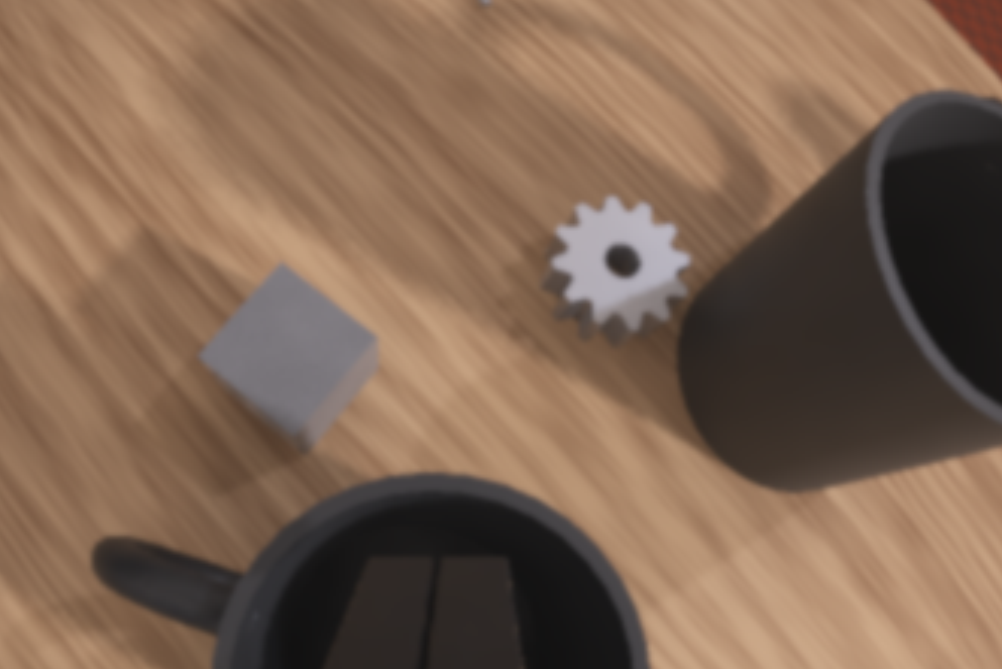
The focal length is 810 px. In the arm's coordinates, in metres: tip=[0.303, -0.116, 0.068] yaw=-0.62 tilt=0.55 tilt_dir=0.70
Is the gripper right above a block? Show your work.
Block: at (292, 358)
Where the gripper would land: (410, 590)
Offset right in the picture ≈ -0.030 m
Offset up in the picture ≈ 0.055 m
Picture right, in the arm's axes = (cos(yaw), sin(yaw)) = (cos(-0.62), sin(-0.62)) = (0.814, -0.581)
Picture up, in the arm's axes = (-sin(yaw), cos(yaw)) = (0.581, 0.814)
Move = offset right * picture right + offset up * picture up = -0.030 * (0.814, -0.581) + 0.055 * (0.581, 0.814) = (0.008, 0.062) m
Target = tip + move = (0.303, -0.116) + (0.008, 0.062) = (0.311, -0.054) m
Distance to move = sqrt(0.008^2 + 0.062^2) = 0.063 m
Lined up (within 0.02 m)? 0.063 >= 0.02, so no
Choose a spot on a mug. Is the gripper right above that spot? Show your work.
Mug: at (561, 655)
Where the gripper would land: (410, 590)
Offset right in the picture ≈ 0.033 m
Offset up in the picture ≈ -0.014 m
Picture right, in the arm's axes = (cos(yaw), sin(yaw)) = (cos(-0.62), sin(-0.62)) = (0.814, -0.581)
Picture up, in the arm's axes = (-sin(yaw), cos(yaw)) = (0.581, 0.814)
Move = offset right * picture right + offset up * picture up = 0.033 * (0.814, -0.581) + (-0.014) * (0.581, 0.814) = (0.019, -0.031) m
Target = tip + move = (0.303, -0.116) + (0.019, -0.031) = (0.322, -0.147) m
Distance to move = sqrt(0.019^2 + (-0.031)^2) = 0.036 m
Lined up (within 0.02 m)? 0.036 >= 0.02, so no
